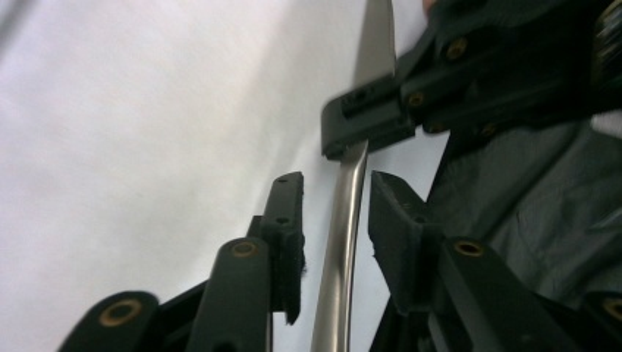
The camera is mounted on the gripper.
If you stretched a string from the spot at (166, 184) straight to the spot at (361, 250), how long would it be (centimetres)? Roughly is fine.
11 cm
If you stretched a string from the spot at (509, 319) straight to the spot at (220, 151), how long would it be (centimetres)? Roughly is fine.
14 cm
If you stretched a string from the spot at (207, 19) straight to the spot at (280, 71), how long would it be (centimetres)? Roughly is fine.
4 cm
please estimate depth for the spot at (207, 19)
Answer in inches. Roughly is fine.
6 in
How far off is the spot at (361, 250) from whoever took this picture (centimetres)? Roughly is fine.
18 cm
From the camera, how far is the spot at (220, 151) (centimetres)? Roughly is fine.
16 cm
